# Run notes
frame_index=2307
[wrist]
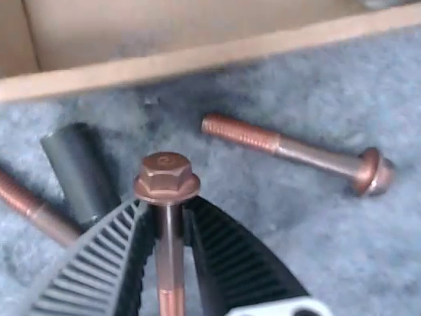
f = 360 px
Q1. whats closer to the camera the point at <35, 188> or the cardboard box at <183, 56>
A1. cardboard box at <183, 56>

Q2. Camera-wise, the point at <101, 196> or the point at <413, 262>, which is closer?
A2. point at <101, 196>

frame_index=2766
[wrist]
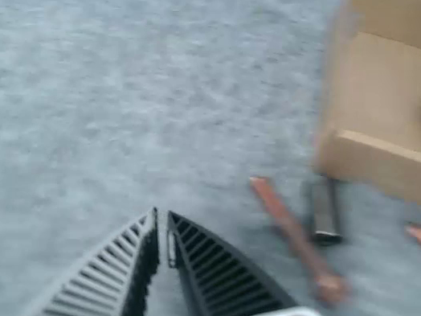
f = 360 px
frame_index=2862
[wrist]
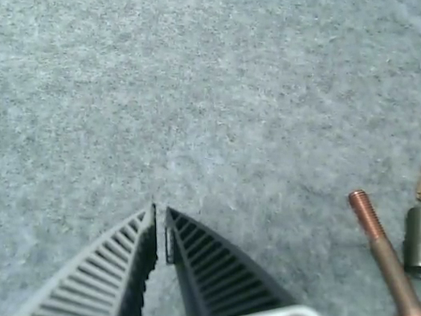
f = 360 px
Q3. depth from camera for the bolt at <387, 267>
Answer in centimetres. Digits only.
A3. 17.9

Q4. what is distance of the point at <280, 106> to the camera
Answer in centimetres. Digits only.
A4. 22.3

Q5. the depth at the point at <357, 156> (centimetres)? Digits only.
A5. 21.5

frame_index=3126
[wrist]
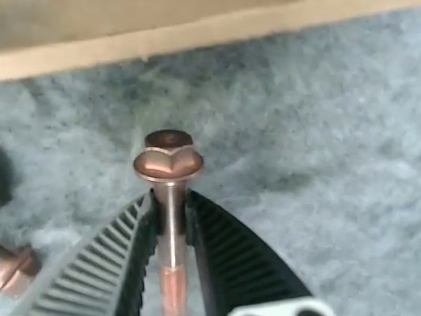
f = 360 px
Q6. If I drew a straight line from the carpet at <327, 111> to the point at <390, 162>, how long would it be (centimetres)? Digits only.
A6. 3.4

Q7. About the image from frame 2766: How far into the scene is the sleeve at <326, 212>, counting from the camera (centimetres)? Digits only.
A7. 19.0

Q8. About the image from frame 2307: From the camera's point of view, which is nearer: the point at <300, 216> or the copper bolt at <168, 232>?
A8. copper bolt at <168, 232>

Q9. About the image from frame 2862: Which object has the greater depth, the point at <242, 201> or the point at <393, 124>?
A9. point at <393, 124>

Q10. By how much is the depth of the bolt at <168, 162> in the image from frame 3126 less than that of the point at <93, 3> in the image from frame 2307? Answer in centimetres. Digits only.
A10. 2.4

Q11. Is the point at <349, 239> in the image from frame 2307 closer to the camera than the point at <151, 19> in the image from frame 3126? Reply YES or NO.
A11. NO

